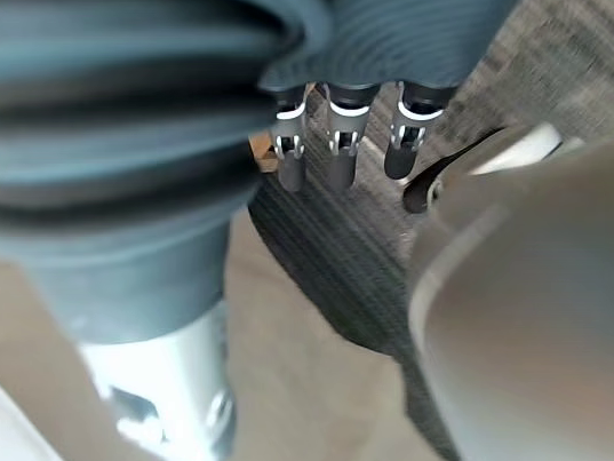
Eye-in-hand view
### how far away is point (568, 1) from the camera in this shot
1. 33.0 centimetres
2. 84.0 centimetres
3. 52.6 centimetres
3

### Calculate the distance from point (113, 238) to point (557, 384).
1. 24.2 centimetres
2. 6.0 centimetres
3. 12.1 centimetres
3

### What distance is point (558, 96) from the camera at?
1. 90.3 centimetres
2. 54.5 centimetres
2

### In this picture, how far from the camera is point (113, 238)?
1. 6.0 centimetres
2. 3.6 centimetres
1

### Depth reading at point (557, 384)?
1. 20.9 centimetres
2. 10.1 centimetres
2

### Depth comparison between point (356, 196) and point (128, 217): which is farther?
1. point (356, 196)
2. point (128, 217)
1

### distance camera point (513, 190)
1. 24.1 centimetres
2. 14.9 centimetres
2

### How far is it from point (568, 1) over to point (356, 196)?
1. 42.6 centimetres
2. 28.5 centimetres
1

